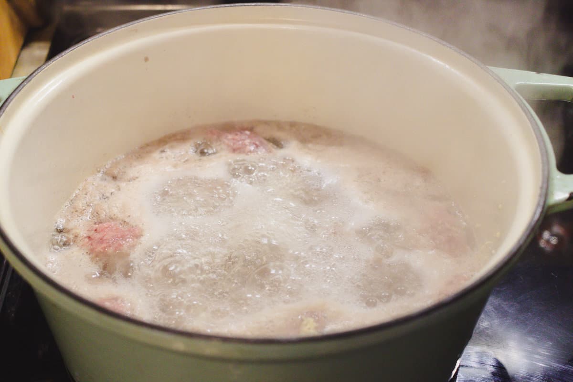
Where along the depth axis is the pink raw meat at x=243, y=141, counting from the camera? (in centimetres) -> 52.1
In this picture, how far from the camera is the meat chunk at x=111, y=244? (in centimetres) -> 44.9
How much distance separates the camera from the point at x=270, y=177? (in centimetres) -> 50.2
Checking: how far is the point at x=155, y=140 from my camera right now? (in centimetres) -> 52.5
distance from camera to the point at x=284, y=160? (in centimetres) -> 51.5
